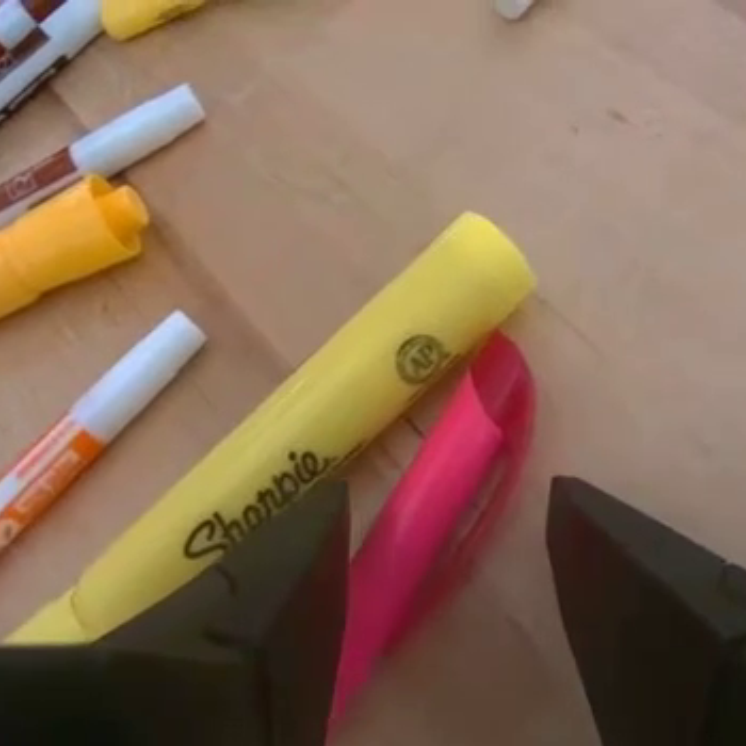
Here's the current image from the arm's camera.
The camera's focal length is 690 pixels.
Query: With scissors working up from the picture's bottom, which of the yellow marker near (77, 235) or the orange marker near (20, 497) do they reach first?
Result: the orange marker
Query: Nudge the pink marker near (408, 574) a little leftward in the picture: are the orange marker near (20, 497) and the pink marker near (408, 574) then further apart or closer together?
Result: closer together
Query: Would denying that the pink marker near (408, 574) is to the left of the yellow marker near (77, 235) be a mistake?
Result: no
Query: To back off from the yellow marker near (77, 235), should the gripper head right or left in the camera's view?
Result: right
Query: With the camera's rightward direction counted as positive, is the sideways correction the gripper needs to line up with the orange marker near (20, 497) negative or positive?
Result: negative
